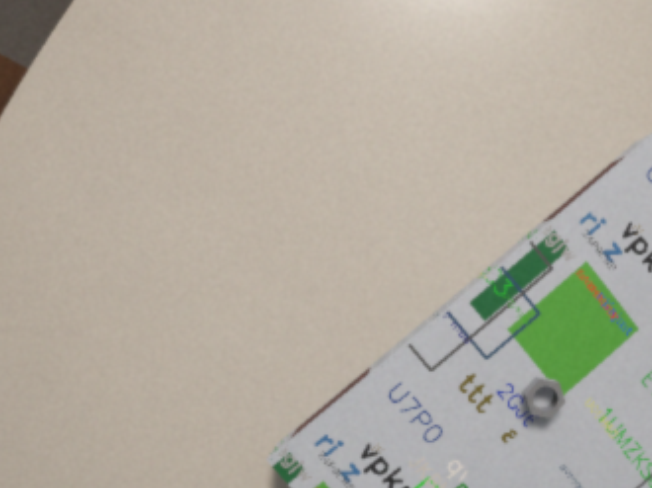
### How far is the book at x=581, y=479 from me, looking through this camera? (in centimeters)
That's 22.2 centimeters.

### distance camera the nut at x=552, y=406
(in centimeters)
The nut at x=552, y=406 sits about 22.1 centimeters away.

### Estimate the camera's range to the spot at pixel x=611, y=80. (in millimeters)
About 252 millimeters.

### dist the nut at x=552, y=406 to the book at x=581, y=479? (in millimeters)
32 millimeters

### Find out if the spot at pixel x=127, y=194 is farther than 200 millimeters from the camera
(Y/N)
Y

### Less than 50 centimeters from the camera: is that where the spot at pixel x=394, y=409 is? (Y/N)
Y

